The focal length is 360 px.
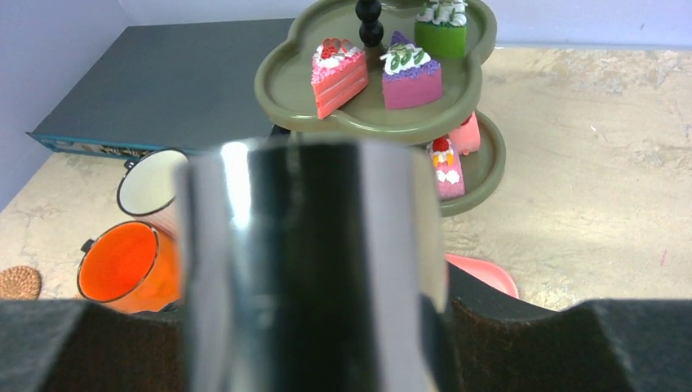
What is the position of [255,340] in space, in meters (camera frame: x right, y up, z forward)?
(-0.019, -0.028, 0.070)

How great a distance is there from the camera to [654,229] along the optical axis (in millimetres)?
338

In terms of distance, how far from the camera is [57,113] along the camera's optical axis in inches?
23.38

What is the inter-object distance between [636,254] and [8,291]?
0.740m

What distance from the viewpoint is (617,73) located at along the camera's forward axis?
0.444m

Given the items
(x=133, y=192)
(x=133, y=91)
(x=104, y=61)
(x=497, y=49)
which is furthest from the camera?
(x=104, y=61)

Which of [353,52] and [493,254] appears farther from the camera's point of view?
[493,254]

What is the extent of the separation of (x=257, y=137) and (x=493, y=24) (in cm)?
29.7

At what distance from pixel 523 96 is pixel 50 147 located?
2.478ft

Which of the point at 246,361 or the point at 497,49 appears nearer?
the point at 246,361

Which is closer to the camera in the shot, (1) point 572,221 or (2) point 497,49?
(1) point 572,221

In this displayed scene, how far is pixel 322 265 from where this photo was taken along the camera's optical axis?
0.074 metres

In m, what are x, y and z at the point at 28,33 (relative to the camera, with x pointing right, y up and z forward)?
(-0.545, 0.282, 0.589)

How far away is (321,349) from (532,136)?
0.428 meters

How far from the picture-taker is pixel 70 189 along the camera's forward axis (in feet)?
1.805

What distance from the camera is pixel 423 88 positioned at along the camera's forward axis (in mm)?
280

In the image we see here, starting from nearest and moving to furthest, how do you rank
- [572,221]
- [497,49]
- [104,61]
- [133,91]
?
[572,221], [497,49], [133,91], [104,61]

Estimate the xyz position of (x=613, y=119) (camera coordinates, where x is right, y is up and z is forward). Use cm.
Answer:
(30.5, 9.6, 41.0)

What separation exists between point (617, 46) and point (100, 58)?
866 millimetres

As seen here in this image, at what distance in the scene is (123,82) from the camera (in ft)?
1.970

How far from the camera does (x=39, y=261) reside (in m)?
0.485

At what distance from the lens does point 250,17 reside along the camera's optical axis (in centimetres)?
64.8

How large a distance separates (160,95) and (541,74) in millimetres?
562
